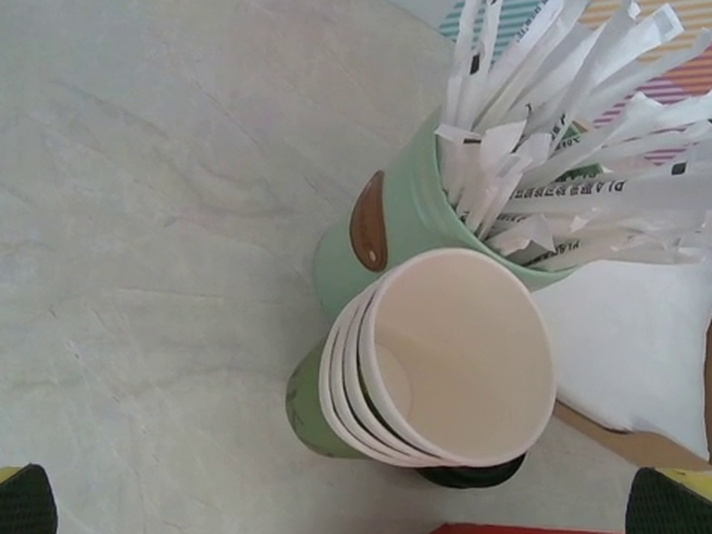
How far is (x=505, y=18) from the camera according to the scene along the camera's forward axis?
504 mm

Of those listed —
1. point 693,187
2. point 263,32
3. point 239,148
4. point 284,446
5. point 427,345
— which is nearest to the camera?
point 693,187

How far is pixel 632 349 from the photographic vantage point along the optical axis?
43.4 centimetres

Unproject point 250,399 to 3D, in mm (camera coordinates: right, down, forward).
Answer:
(-64, 79, 348)

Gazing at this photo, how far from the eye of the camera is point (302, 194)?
414 mm

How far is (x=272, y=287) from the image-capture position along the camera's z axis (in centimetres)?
38.0

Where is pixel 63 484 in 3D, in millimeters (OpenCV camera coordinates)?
(-151, 112, 294)

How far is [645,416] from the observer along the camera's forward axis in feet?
1.352

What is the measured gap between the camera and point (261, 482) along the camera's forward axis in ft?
1.096

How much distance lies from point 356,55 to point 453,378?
29.4 centimetres

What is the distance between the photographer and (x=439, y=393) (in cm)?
31.3

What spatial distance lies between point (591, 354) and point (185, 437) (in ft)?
0.917

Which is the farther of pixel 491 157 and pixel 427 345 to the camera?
pixel 427 345

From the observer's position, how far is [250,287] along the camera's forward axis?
374 mm

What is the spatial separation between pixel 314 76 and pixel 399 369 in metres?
0.245

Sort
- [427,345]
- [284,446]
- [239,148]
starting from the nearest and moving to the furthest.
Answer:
[427,345] < [284,446] < [239,148]

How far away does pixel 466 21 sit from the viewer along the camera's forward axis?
235 millimetres

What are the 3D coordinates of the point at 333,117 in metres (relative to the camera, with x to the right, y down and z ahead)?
(-0.017, -0.114, 0.449)

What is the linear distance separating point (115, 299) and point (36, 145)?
10.8cm

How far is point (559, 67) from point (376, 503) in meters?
0.265

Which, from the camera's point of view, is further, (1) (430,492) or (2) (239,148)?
(2) (239,148)

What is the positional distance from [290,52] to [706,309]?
1.288 ft

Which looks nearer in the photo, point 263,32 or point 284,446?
point 284,446
